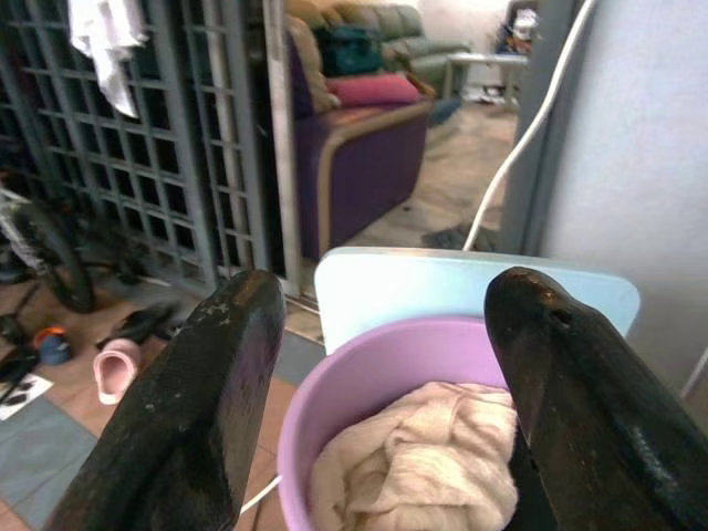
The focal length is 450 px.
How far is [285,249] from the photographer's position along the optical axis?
1.296m

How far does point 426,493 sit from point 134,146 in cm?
126.2

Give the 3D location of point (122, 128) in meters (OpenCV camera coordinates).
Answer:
(-0.654, -0.390, 1.244)

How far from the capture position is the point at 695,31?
1.975 feet

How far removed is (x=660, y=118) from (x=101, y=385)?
4.068 feet

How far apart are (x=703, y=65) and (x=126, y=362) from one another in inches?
49.36

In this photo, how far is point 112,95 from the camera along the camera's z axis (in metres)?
1.182

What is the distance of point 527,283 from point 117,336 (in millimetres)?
1287

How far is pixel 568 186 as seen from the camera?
0.777m

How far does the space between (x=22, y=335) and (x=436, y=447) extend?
125.4 cm

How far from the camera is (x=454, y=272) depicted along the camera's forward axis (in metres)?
0.506

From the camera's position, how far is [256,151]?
1.090 m

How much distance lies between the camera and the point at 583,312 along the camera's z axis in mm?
75

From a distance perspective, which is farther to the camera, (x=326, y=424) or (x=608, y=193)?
(x=608, y=193)

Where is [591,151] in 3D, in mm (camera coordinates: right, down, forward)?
(393, -194, 735)

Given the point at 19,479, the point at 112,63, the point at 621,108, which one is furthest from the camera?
the point at 112,63

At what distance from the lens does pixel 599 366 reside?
65 mm

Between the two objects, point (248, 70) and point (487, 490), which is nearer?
point (487, 490)

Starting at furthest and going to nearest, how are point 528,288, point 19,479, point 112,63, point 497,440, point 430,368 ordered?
1. point 112,63
2. point 19,479
3. point 430,368
4. point 497,440
5. point 528,288

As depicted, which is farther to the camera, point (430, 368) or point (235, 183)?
point (235, 183)

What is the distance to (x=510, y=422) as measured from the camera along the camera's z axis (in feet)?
1.474

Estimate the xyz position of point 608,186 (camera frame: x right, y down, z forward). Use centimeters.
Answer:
(42.9, -13.7, 74.6)

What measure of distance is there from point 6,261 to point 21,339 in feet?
1.132
